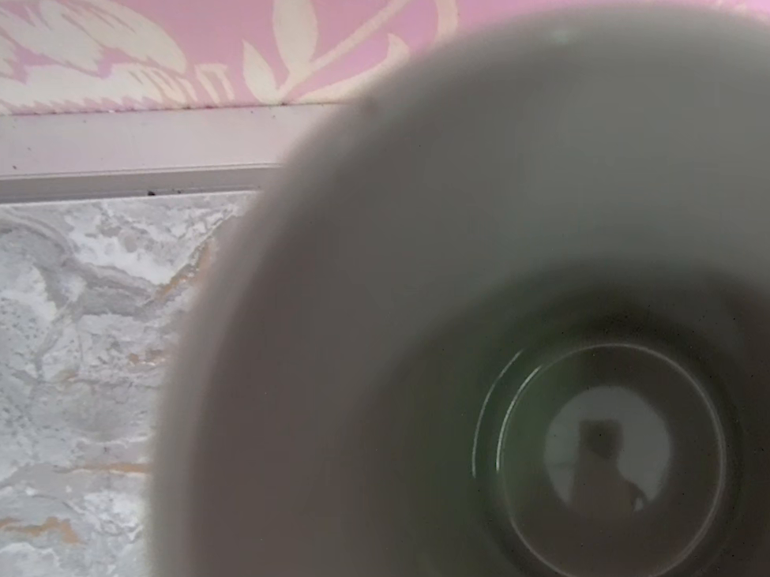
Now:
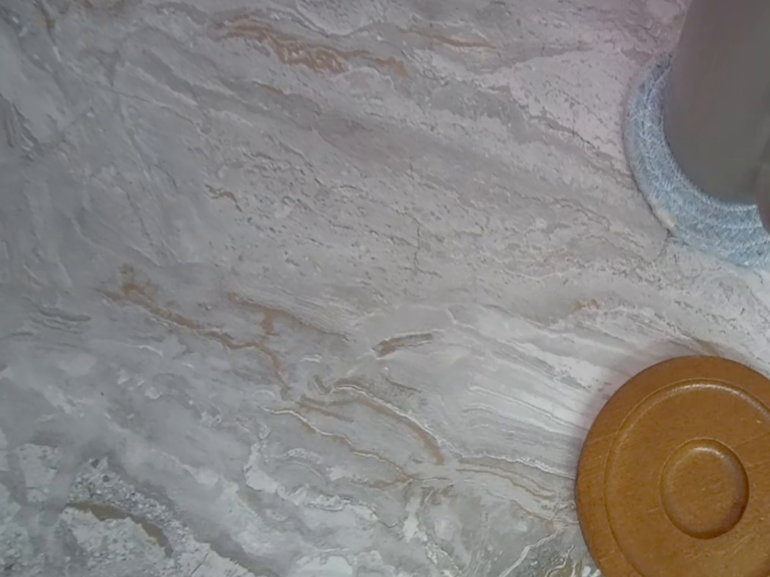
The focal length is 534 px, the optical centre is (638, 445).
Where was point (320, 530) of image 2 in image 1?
out of view
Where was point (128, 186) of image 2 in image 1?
out of view
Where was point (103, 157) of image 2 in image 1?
out of view
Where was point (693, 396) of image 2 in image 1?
out of view
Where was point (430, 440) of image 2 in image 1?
out of view
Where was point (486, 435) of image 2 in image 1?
out of view
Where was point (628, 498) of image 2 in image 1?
out of view
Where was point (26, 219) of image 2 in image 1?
out of view
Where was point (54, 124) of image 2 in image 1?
out of view
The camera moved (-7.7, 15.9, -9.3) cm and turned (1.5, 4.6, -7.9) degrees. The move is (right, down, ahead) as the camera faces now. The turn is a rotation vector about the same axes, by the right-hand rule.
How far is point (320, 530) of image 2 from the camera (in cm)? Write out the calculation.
Same point in image 1: out of view, so can't triangulate
Estimated depth ≈ 21.3 cm
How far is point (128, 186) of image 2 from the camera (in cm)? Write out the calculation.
Same point in image 1: out of view, so can't triangulate
Estimated depth ≈ 21.2 cm
